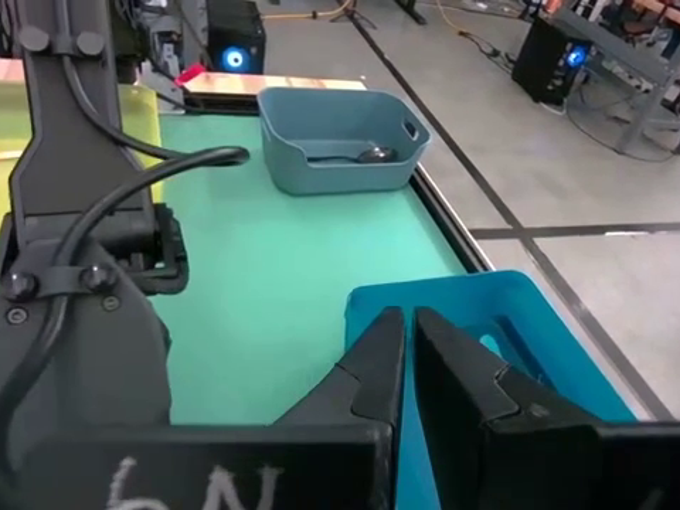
hey which is further back, point x=618, y=228 or point x=149, y=387 Answer: point x=618, y=228
Point x=463, y=116 or point x=247, y=271: which one is farther away from the camera? Answer: point x=463, y=116
Quick one: depth of point x=599, y=336, in feet? No need to be exact. Just the number. Answer: 5
point x=672, y=261 or point x=339, y=108 nearer to camera Answer: point x=339, y=108
I want to know how far point x=672, y=261 is from point x=463, y=116. (in feet) No need to be exact. Just the number. Answer: 5
